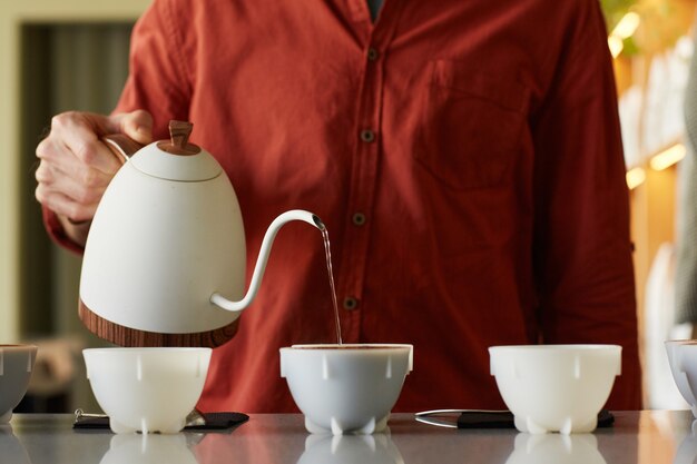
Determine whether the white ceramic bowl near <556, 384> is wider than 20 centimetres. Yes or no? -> no
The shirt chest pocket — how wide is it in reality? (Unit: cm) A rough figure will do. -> roughly 11 centimetres
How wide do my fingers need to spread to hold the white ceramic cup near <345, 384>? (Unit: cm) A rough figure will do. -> roughly 9 centimetres
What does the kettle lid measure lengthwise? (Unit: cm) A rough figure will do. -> roughly 8 centimetres
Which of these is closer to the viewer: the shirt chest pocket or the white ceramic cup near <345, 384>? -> the white ceramic cup
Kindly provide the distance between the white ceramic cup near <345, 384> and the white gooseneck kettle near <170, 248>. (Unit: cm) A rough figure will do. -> roughly 27 centimetres
